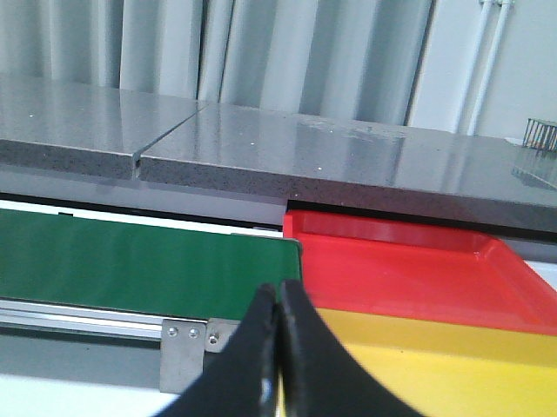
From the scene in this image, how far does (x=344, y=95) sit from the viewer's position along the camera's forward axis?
4.050ft

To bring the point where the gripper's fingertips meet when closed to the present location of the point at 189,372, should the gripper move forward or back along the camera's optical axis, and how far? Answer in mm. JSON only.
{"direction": "forward", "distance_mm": 218}

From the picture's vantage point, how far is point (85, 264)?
1.220 feet

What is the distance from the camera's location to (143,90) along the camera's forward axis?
1.222 metres

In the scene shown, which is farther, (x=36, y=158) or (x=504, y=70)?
(x=504, y=70)

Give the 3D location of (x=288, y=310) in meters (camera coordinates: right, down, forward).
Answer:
(0.003, 0.025, 0.095)

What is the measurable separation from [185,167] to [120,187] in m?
0.105

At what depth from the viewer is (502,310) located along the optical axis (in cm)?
51.3

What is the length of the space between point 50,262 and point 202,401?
354 mm

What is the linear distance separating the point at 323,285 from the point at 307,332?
0.439 m

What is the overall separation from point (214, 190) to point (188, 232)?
0.184 m

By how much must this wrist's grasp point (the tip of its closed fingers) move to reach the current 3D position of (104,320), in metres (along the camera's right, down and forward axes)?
(-0.131, 0.060, 0.208)

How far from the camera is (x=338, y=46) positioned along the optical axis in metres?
1.207

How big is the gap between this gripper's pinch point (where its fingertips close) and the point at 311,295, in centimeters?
38.3

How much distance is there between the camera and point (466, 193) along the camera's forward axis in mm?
635

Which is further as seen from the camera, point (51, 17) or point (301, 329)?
point (51, 17)

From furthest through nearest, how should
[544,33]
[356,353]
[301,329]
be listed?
[544,33] → [356,353] → [301,329]

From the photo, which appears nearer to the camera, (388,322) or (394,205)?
(388,322)

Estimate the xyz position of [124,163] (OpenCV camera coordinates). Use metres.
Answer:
(-0.215, -0.049, 0.609)

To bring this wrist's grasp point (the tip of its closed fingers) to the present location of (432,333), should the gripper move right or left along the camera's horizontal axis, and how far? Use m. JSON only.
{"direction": "right", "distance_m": 0.150}

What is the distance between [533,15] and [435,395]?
1.110 metres

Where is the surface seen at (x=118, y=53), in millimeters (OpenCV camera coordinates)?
(-435, -402, 1196)

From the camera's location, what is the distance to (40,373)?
0.342 metres

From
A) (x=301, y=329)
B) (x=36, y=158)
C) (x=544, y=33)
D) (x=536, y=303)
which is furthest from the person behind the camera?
(x=544, y=33)

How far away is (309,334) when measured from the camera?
8.5 centimetres

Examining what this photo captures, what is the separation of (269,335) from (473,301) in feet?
1.675

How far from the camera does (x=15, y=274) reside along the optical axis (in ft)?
1.132
